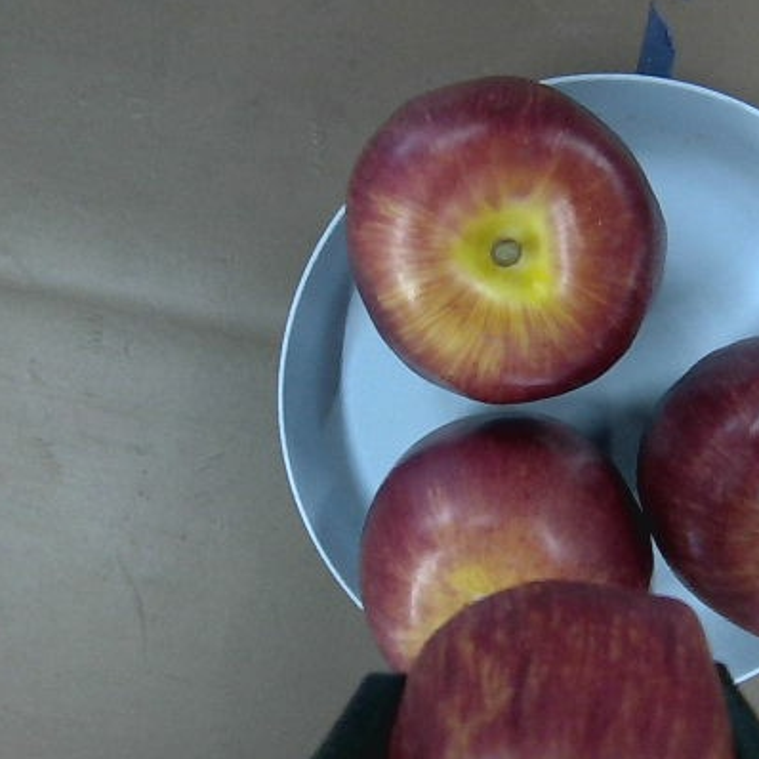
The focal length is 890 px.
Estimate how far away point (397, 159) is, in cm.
19.5
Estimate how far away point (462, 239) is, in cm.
19.4
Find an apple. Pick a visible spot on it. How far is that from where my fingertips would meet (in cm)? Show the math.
Where the fingertips would meet: at (538, 712), depth: about 16.0 cm
Apple: at (504, 222), depth: about 19.4 cm
Forward = object depth - fingertip depth = 19.4 - 16.0 = 3.4 cm
Right of the fingertips: about -0.5 cm
Down from the fingertips: about -9.5 cm
Straight-line distance = sqrt(forward^2 + right^2 + down^2) = sqrt(3.4^2 + (-0.5)^2 + (-9.5)^2) = 10.1 cm
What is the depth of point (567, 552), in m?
0.21
